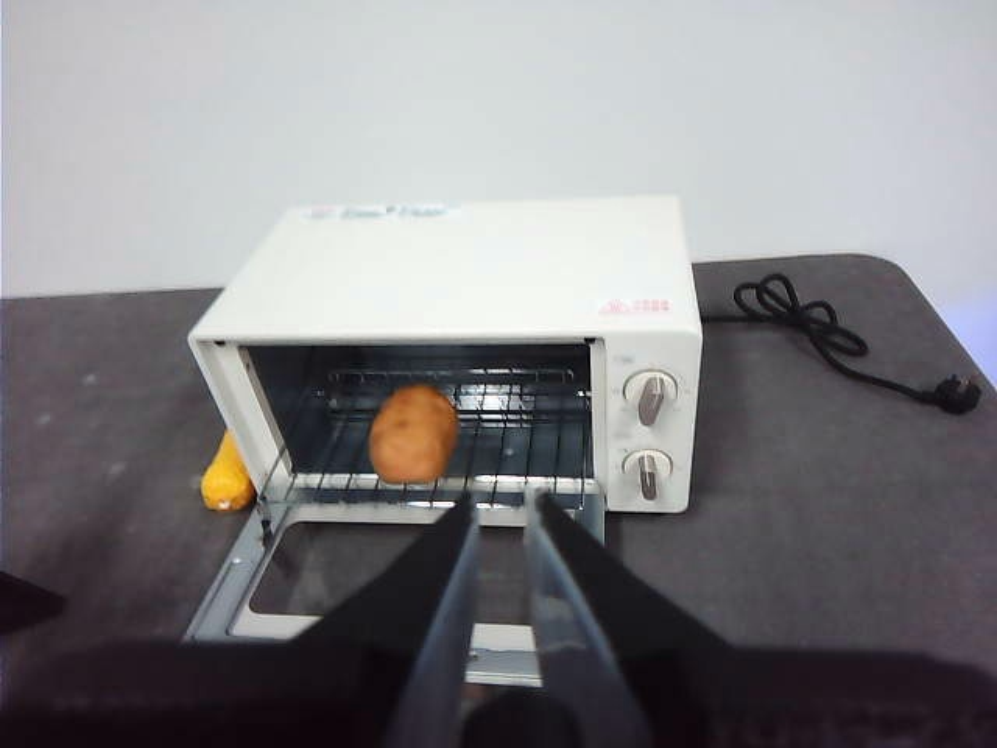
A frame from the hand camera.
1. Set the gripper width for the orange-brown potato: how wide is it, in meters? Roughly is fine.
about 0.06 meters
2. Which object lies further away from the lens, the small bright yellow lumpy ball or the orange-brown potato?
the small bright yellow lumpy ball
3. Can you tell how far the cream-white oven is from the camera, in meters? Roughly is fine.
about 0.56 meters
